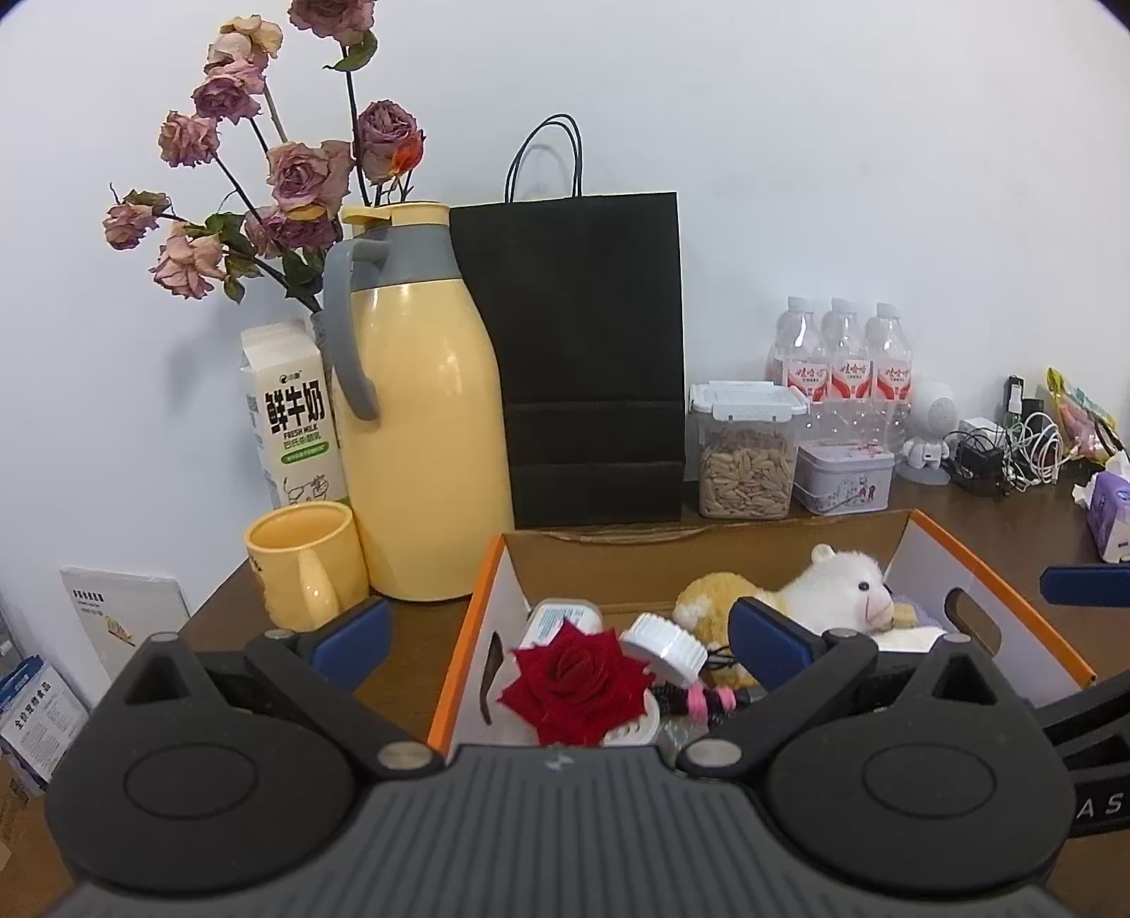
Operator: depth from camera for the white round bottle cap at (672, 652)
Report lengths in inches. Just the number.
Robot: 8.3
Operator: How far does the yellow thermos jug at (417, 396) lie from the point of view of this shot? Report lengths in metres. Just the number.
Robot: 0.360
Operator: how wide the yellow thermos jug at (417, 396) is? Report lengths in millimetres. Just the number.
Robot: 130
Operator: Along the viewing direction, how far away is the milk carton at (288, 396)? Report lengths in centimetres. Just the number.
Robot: 44.0
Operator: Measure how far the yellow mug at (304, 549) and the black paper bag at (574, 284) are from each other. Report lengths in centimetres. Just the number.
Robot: 32.6
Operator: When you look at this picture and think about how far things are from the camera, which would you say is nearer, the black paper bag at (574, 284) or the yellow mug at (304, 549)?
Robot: yellow mug
